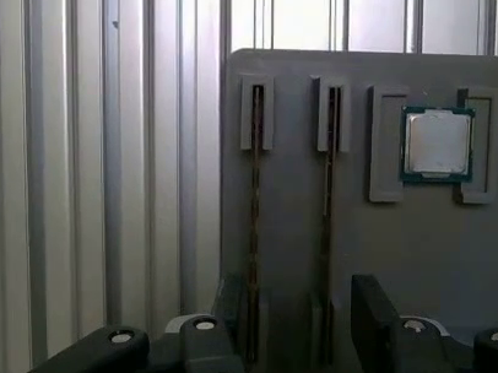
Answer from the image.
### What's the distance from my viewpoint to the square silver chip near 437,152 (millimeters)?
239 millimeters

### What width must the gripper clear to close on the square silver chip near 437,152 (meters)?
0.033 meters

